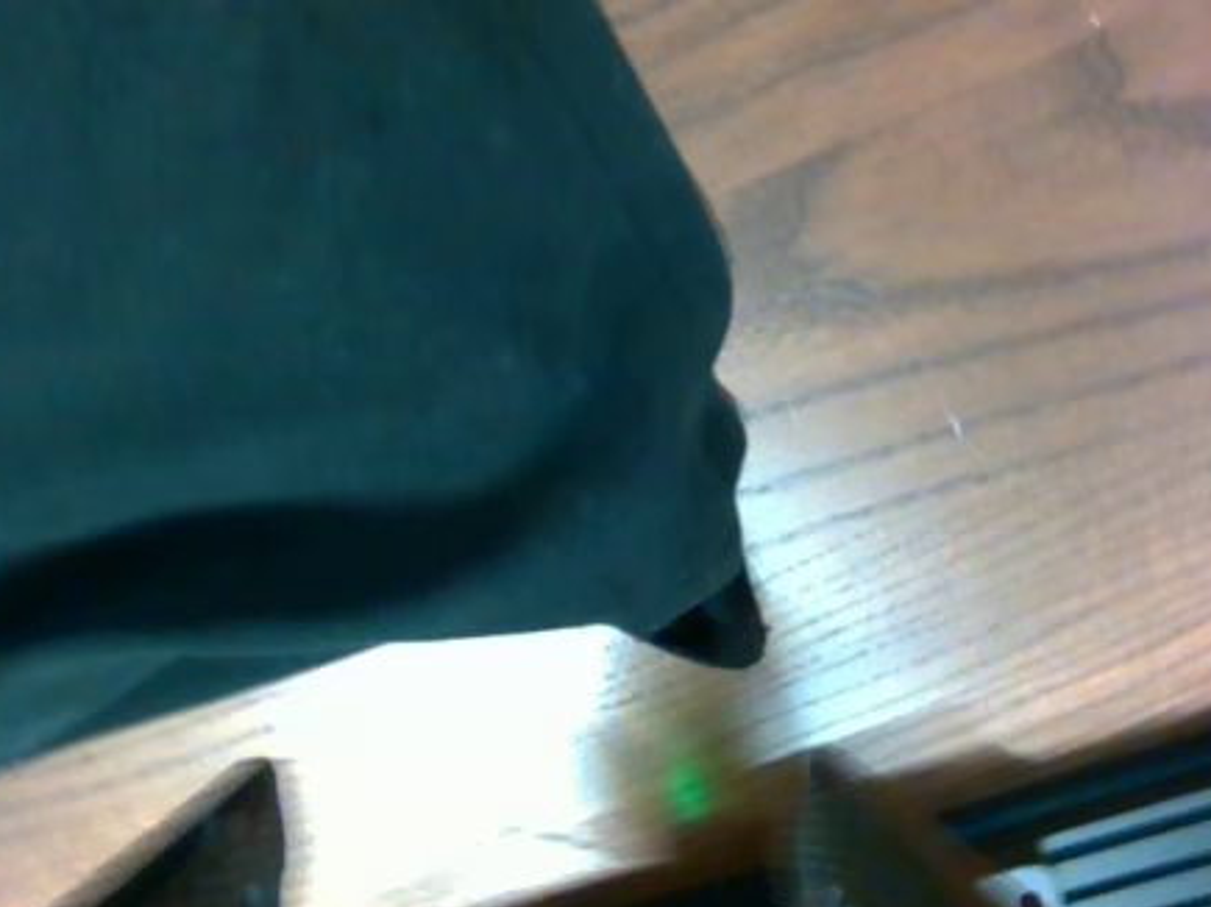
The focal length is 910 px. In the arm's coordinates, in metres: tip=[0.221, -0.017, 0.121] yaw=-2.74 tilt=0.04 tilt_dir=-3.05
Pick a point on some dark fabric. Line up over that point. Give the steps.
Dark fabric: at (193, 304)
Spot straight below the gripper: (518, 402)
Offset right in the picture ≈ -0.073 m
Offset up in the picture ≈ 0.025 m
Picture right, in the arm's axes = (cos(yaw), sin(yaw)) = (cos(-2.74), sin(-2.74)) = (-0.920, -0.391)
Picture up, in the arm's axes = (-sin(yaw), cos(yaw)) = (0.391, -0.920)
Move = offset right × picture right + offset up × picture up = -0.073 × (-0.920, -0.391) + 0.025 × (0.391, -0.920) = (0.077, 0.006) m
New position = tip + move = (0.221, -0.017) + (0.077, 0.006) = (0.298, -0.011) m
Distance to move = √(0.077² + 0.006²) = 0.077 m
Lined up before moving (within 0.02 m)? 0.077 ≥ 0.02, so no
